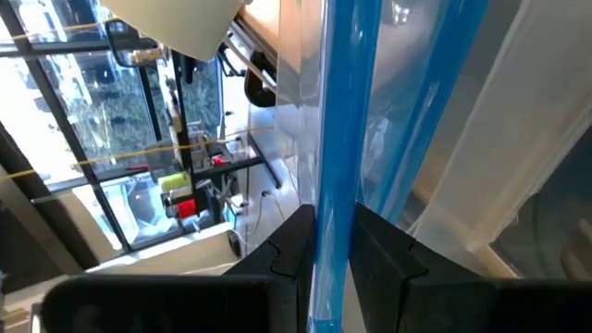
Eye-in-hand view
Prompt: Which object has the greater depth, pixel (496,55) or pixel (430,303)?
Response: pixel (496,55)

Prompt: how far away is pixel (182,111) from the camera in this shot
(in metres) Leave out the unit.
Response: 1.828

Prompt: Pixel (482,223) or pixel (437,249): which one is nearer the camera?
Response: pixel (482,223)

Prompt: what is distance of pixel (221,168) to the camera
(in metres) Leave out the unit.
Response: 2.963

